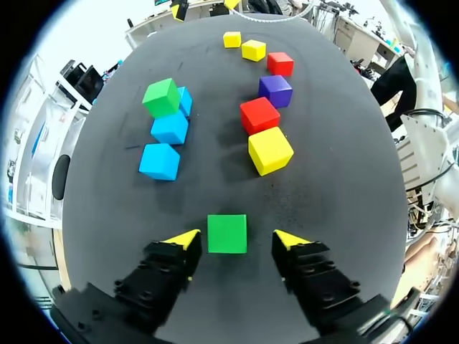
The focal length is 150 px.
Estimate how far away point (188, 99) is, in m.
0.17
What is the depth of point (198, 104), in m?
0.18
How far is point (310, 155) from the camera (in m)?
0.15
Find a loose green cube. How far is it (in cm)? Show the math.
Pixel: (227, 233)
Endpoints: (207, 234), (247, 234)
Size in the image = 247 - 207 = 40 px
Real size: about 3.0 cm
Depth = focal length * real size / size in the image = 150 * 3.0 / 40 = 11.2 cm
